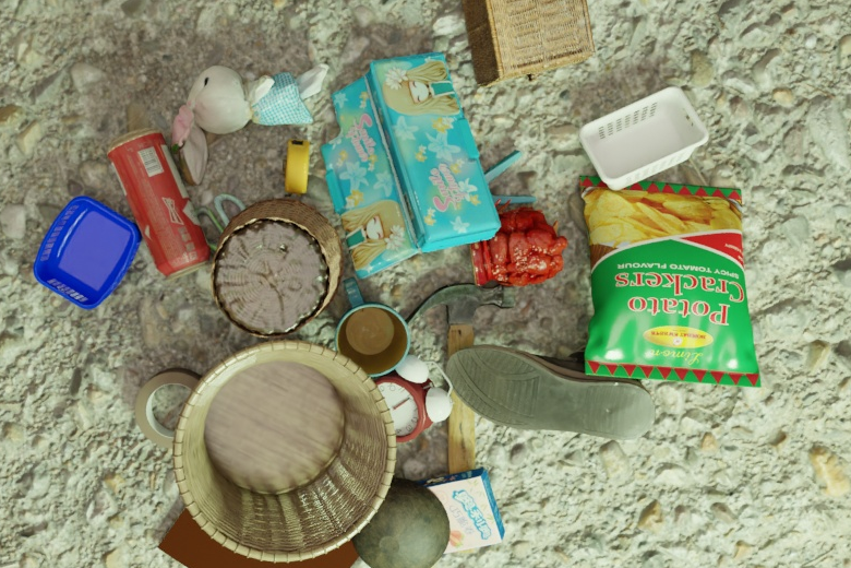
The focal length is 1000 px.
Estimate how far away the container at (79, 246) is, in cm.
116.3
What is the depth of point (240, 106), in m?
1.08
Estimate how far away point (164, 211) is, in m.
1.11
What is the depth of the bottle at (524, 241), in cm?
116.2
